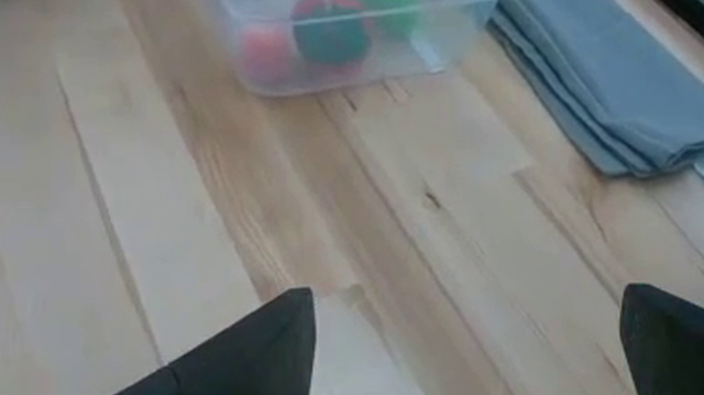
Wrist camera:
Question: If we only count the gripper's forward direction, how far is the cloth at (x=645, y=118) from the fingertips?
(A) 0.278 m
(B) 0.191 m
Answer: (A) 0.278 m

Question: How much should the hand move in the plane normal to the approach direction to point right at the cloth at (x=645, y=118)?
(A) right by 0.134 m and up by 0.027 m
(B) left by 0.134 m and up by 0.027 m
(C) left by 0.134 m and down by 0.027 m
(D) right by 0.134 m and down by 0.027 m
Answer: (D) right by 0.134 m and down by 0.027 m

